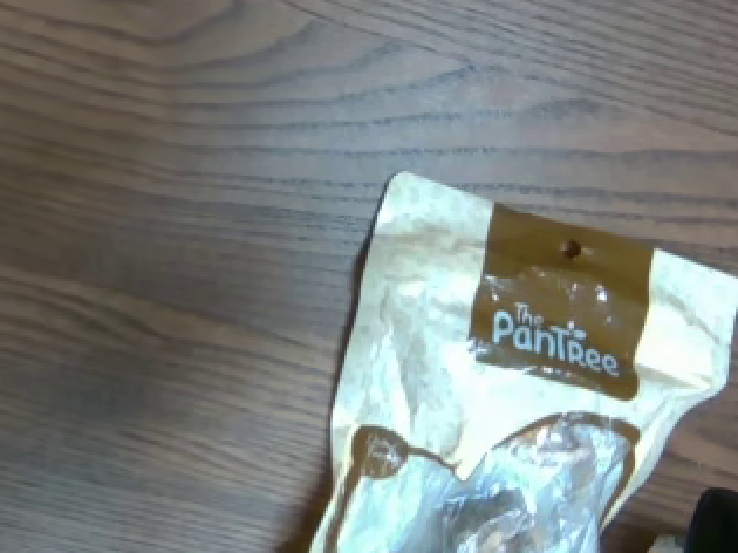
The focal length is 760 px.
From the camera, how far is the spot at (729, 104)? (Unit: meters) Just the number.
0.326
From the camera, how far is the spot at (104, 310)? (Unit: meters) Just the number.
0.291
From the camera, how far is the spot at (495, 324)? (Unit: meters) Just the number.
0.298
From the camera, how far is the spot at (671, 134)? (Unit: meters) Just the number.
0.324
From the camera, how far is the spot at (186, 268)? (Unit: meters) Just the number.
0.294
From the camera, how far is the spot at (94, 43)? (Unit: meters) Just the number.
0.276
